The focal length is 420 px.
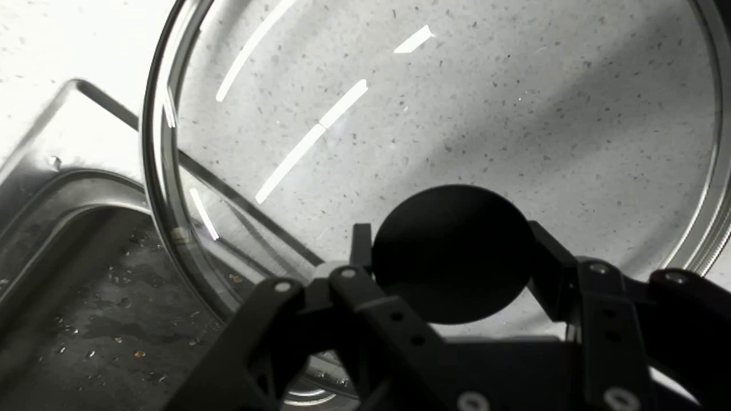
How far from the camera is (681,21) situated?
0.666 feet

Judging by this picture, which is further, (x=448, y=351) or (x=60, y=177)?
(x=60, y=177)

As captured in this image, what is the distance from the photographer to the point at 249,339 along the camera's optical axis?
95 millimetres

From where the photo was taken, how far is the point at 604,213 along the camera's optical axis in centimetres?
25.4

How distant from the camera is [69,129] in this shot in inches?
8.84

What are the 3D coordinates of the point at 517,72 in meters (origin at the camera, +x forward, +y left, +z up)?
(0.214, -0.076, 0.066)

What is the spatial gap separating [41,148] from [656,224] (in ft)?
1.189

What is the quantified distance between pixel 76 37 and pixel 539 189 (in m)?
0.258

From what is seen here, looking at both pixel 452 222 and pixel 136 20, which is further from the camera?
pixel 136 20

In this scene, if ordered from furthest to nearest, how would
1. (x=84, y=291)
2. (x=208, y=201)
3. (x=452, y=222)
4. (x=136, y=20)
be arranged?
(x=84, y=291) > (x=208, y=201) > (x=136, y=20) > (x=452, y=222)

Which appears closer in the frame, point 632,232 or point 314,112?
point 314,112

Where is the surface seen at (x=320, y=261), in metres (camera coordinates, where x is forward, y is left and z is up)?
(0.270, 0.032, -0.040)

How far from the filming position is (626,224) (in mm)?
258

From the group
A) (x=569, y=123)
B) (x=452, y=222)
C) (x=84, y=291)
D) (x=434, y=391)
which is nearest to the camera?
(x=434, y=391)

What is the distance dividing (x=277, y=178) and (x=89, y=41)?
0.113 m

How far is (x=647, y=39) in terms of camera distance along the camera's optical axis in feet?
0.678

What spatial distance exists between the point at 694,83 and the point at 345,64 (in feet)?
0.596

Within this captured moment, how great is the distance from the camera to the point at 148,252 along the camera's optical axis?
1.373ft

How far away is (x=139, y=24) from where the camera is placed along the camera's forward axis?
202 millimetres

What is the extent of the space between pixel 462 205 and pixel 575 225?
0.493 feet

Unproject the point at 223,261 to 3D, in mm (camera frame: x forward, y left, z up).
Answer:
(269, 95, -39)

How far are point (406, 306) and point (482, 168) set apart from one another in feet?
0.518

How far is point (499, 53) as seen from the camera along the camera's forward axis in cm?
21.0
